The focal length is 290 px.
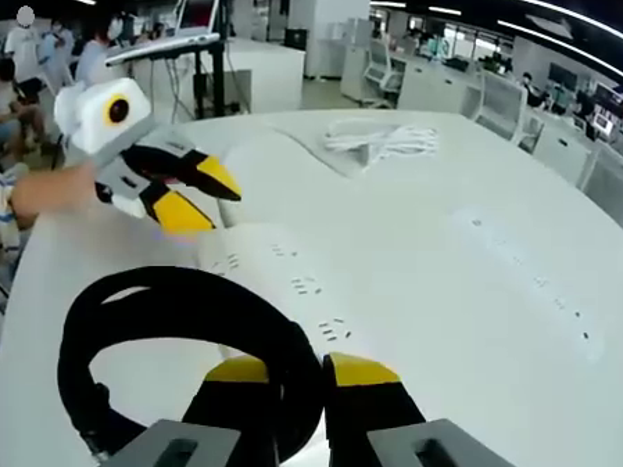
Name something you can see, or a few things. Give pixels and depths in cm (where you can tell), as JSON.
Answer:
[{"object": "black cable", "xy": [163, 313]}, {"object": "power strip", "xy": [282, 272], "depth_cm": 24.1}, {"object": "desk", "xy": [530, 313], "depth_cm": 26.3}]

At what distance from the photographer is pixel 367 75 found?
3100 millimetres

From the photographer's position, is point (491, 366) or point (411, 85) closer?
point (491, 366)

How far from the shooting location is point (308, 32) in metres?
3.725

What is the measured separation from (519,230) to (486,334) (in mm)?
230

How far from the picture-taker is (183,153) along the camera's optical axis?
24.4cm

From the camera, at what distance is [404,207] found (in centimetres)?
39.2

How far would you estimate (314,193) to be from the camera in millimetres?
399

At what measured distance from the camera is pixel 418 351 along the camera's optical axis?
0.750 feet

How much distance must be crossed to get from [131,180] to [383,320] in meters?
0.254

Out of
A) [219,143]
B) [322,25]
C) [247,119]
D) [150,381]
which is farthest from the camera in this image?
[322,25]

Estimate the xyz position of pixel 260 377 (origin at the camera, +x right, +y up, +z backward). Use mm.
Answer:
(-17, -48, -89)

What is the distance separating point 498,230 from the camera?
373mm

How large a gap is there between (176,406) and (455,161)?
1.966 ft

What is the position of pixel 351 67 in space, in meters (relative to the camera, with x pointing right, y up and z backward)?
(0.538, 2.184, -3.405)

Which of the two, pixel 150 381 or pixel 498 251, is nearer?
pixel 150 381

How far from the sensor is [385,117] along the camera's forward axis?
689 millimetres

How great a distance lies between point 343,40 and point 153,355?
14.663 feet
